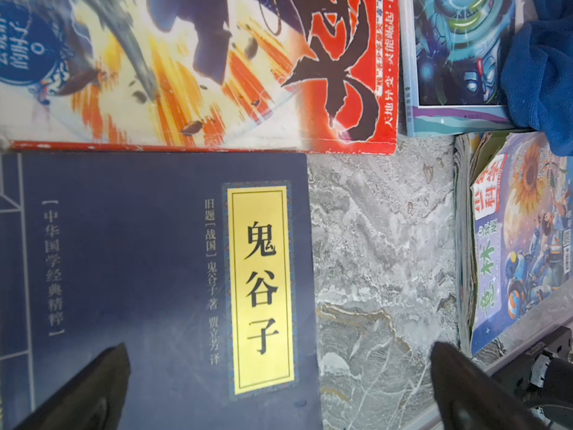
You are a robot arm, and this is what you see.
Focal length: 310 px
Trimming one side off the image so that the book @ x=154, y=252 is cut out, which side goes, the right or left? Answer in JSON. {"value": "left"}
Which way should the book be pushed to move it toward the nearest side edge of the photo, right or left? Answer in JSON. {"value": "left"}
